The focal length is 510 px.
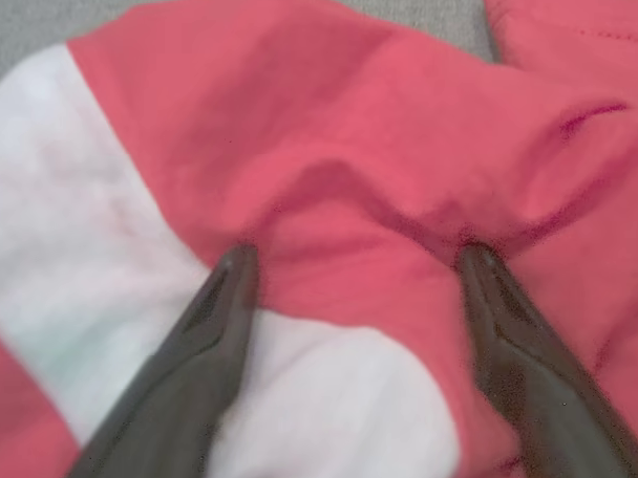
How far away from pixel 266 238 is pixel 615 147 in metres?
0.076

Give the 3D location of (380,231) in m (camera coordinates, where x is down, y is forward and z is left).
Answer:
(-0.002, 0.112, -0.014)

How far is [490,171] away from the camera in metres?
0.104

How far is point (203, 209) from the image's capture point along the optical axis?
0.111 meters

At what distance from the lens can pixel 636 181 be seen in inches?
3.97

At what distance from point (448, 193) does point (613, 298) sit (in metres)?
0.038

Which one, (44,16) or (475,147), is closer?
(475,147)

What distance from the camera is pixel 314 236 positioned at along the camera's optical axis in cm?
11.1

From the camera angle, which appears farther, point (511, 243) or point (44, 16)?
point (44, 16)

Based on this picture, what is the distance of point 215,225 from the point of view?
0.366 ft

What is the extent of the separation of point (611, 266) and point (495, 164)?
0.100 feet

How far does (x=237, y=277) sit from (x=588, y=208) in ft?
0.245

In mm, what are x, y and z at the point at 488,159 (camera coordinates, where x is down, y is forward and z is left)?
(-17, 105, -36)

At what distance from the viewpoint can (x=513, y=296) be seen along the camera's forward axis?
3.63 inches

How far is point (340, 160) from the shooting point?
4.37 inches

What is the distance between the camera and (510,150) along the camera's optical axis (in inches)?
4.09

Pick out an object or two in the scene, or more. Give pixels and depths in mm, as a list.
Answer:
- garment (631, 239): 98 mm
